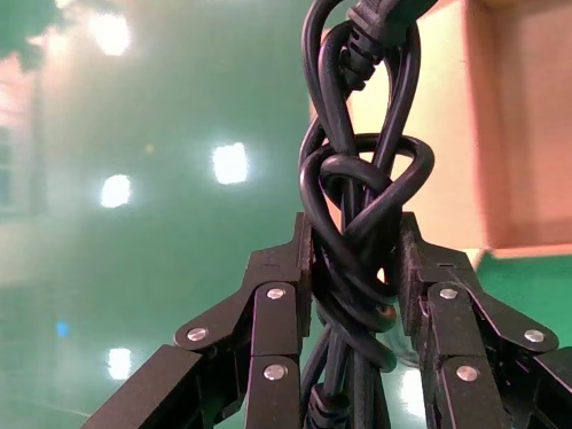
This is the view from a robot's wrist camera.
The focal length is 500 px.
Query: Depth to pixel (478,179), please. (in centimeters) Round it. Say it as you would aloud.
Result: forty-five centimetres
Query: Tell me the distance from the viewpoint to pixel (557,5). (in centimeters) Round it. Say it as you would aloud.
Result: forty-five centimetres
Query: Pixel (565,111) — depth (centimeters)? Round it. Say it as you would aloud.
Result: forty-four centimetres
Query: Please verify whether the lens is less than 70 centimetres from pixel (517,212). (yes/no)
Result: yes
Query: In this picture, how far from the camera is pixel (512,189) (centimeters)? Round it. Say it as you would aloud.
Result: forty-seven centimetres
